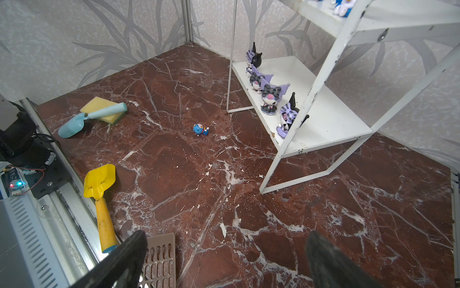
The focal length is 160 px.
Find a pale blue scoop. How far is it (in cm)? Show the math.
Position in the image: (104, 110)
Opposite edges: (58, 132), (123, 102)
Size in pixels = √((123 - 58)² + (132 - 102)²) = 72 px
Actual size ≈ 20.2 cm
Distance from the camera = focal length · actual size / size in pixels = 160 · 20.2 / 72 = 44.9 cm
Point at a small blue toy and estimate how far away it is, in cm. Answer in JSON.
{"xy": [201, 129], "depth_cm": 48.6}
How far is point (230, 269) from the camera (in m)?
0.31
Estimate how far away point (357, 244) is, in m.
0.35
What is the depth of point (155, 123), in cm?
52.2
